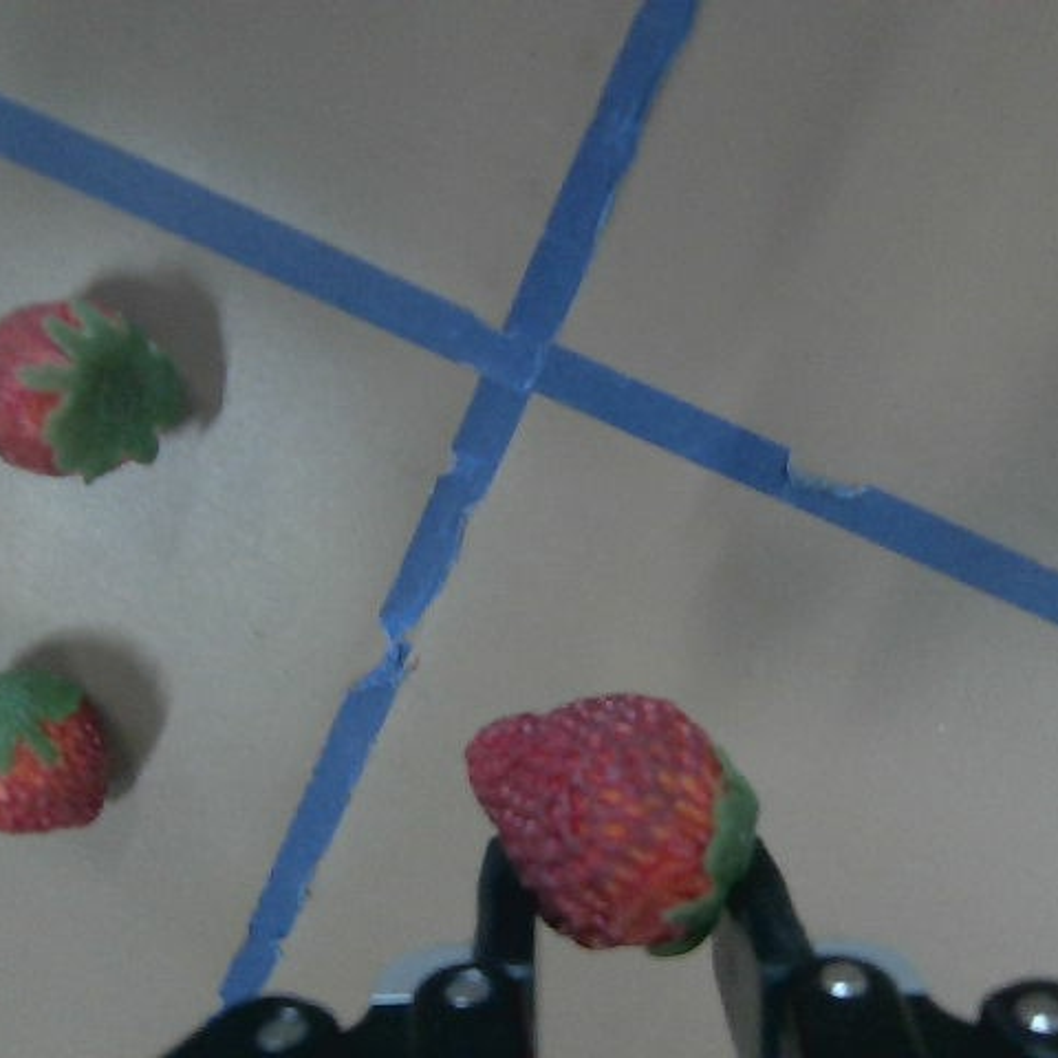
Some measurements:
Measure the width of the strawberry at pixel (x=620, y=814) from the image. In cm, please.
3.0 cm
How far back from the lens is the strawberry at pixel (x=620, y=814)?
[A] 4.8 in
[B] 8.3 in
[A] 4.8 in
